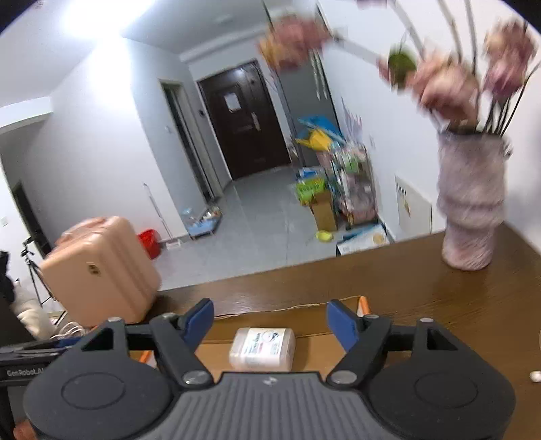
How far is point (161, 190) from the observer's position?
258.1cm

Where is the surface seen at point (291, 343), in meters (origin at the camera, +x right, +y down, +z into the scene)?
(0.029, 0.139, 0.332)

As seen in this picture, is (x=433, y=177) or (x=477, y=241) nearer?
(x=477, y=241)

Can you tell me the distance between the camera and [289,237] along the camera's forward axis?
2262 mm

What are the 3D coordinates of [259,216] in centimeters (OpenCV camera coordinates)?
(-13.9, -32.4, 289.4)

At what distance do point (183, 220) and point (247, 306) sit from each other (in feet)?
8.51

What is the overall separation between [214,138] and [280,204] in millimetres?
2309

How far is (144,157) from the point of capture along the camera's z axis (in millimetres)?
2388

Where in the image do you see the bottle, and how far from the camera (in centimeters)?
(262, 349), 32.2 centimeters

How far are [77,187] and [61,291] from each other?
3.05 meters

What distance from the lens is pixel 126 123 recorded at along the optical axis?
2.18m

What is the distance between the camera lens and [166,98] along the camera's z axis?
2.79 m

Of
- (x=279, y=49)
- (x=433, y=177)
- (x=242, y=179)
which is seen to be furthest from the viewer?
(x=242, y=179)

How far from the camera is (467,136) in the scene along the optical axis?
246 millimetres

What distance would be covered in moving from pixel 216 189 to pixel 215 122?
136.8cm

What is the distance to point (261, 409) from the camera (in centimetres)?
4.6

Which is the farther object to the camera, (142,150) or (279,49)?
(142,150)

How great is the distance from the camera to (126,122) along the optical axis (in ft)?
7.15
